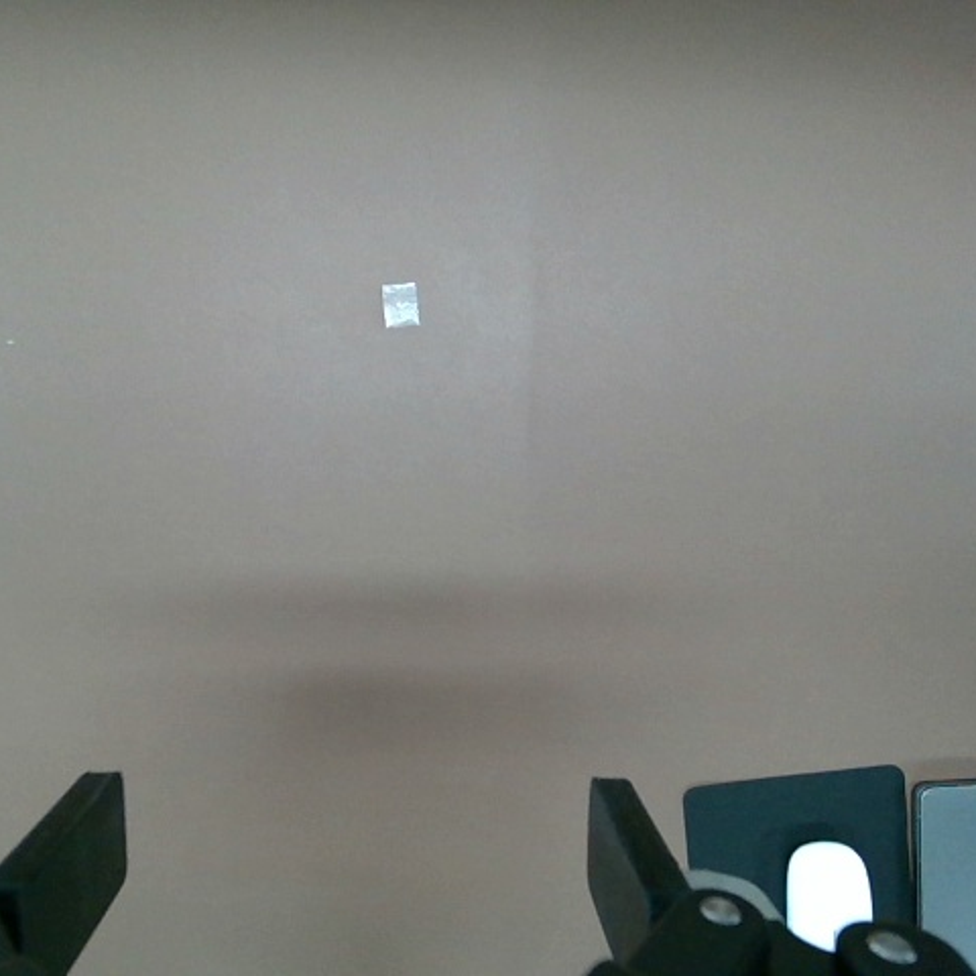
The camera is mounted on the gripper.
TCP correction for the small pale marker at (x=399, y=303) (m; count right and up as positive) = [+0.00, +0.16]
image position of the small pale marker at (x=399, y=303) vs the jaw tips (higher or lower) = higher
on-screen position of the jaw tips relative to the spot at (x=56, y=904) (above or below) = above
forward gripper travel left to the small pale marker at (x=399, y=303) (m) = 0.40
